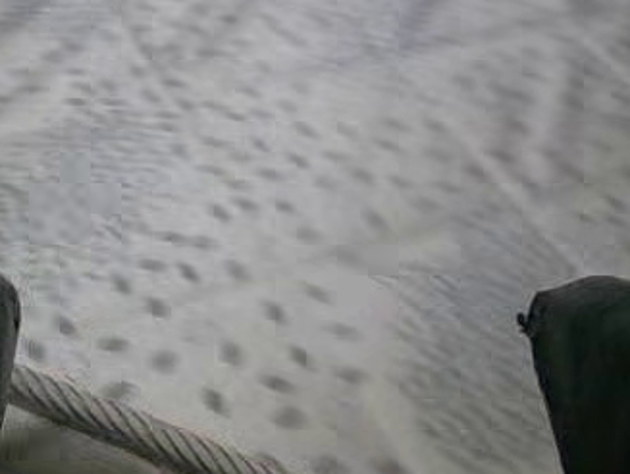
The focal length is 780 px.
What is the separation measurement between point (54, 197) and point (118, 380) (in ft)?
0.27

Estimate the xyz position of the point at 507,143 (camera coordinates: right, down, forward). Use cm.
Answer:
(7.8, -3.8, 33.4)

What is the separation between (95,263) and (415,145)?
0.14 metres

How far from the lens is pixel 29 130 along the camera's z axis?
296 millimetres

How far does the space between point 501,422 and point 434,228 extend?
7.9cm

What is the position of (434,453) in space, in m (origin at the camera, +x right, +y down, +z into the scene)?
(0.034, 0.064, 0.233)

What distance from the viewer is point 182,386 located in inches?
9.15

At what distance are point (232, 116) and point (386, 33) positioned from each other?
3.82 inches

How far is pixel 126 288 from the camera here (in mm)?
254

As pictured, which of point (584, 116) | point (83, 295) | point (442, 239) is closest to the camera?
point (83, 295)

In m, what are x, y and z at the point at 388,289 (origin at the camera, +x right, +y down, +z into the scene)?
(0.024, 0.018, 0.271)

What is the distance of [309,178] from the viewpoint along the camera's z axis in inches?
11.87

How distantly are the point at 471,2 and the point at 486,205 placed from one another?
141mm

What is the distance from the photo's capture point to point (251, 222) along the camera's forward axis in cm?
28.2

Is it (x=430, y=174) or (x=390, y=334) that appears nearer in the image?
(x=390, y=334)

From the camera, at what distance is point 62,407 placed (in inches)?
8.68

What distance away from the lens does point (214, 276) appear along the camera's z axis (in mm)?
263

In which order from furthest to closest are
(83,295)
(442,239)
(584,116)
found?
1. (584,116)
2. (442,239)
3. (83,295)

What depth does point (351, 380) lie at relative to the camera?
24.4 centimetres

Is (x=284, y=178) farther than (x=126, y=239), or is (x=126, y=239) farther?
(x=284, y=178)

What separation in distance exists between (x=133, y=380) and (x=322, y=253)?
0.08 m

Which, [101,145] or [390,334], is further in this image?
[101,145]

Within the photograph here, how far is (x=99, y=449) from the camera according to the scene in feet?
0.71
